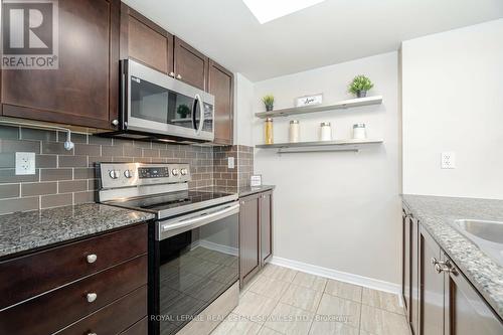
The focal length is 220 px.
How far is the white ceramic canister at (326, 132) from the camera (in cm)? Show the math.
Endpoints: (325, 122), (325, 140)
Actual size ≈ 19.3 cm
Size in the image = 140 - 122 = 18 px
Depth = focal length × actual size / size in the image = 220 × 19.3 / 18 = 235.9 cm
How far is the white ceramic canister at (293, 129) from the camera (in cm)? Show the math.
Endpoints: (294, 120), (294, 142)
Actual size ≈ 24.8 cm
Size in the image = 142 - 120 = 22 px
Depth = focal length × actual size / size in the image = 220 × 24.8 / 22 = 248.0 cm
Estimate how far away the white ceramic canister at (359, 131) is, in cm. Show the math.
Endpoints: (359, 123), (359, 139)
Actual size ≈ 15.9 cm
Size in the image = 139 - 123 = 16 px
Depth = focal length × actual size / size in the image = 220 × 15.9 / 16 = 218.6 cm
